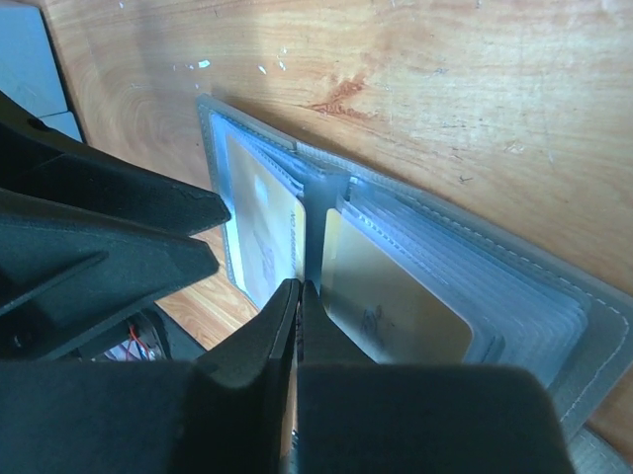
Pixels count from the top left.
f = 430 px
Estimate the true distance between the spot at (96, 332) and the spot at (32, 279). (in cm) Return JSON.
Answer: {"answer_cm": 2.7}
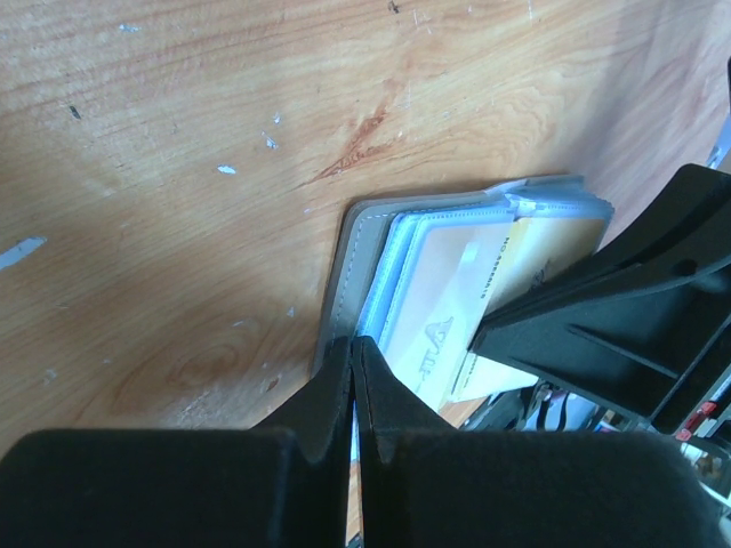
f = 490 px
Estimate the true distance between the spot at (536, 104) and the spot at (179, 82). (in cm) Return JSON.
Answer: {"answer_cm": 13.7}
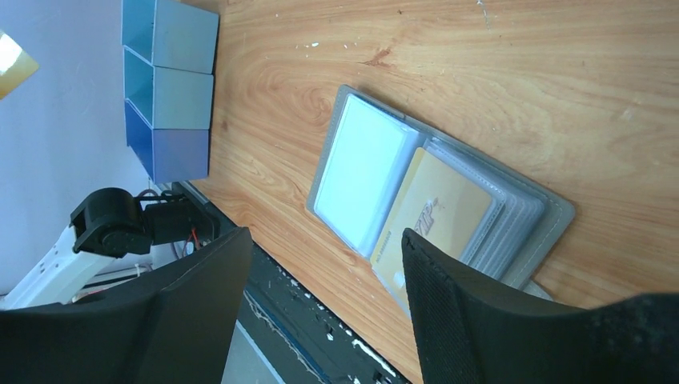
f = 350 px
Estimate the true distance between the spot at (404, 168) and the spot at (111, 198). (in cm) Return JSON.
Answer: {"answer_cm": 42.3}
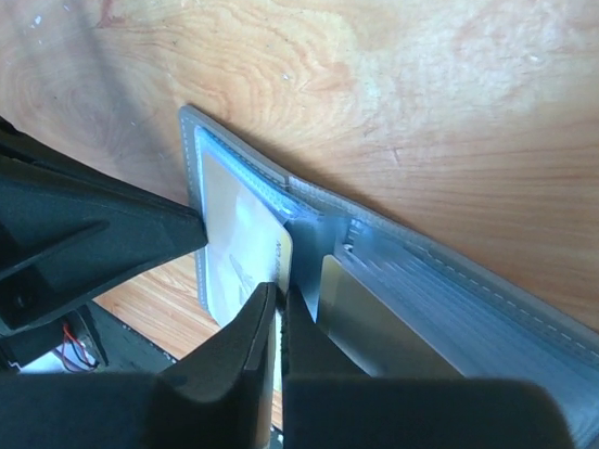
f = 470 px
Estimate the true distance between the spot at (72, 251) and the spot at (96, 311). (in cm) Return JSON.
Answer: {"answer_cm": 27.0}
